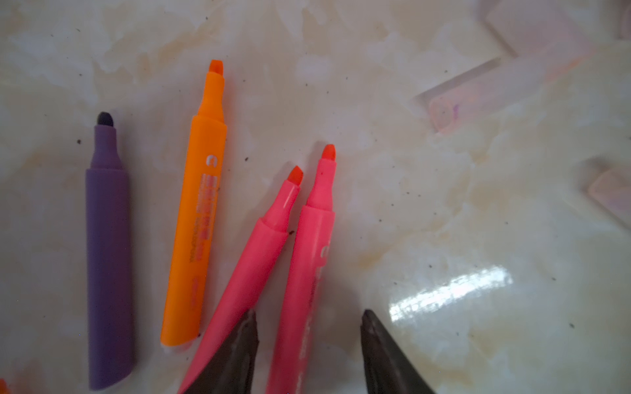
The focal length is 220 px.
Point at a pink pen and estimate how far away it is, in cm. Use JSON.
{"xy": [290, 359], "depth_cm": 9.1}
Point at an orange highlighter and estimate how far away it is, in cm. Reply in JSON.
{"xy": [207, 140], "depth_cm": 9.6}
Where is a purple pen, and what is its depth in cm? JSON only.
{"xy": [110, 320], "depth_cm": 10.3}
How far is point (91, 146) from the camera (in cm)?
11.5
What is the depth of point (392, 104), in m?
0.099
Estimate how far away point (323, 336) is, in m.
0.102
